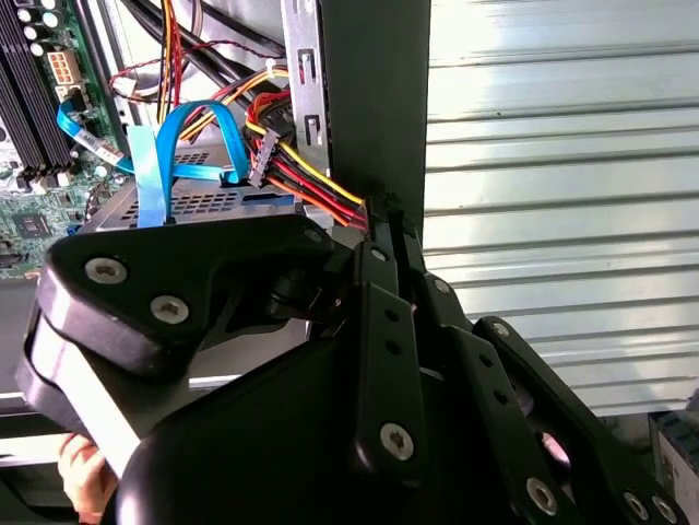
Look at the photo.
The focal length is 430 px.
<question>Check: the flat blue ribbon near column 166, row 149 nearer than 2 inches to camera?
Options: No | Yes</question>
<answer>No</answer>
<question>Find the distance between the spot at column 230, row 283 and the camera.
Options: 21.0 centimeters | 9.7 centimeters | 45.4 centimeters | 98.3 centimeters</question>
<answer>9.7 centimeters</answer>
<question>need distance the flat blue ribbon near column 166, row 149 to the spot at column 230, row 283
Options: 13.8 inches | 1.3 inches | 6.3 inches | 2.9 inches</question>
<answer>2.9 inches</answer>
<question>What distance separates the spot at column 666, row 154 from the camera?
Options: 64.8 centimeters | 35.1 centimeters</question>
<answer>35.1 centimeters</answer>
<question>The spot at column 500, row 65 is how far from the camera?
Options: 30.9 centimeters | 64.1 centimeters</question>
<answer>30.9 centimeters</answer>
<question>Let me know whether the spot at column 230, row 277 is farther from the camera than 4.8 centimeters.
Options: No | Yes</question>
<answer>Yes</answer>
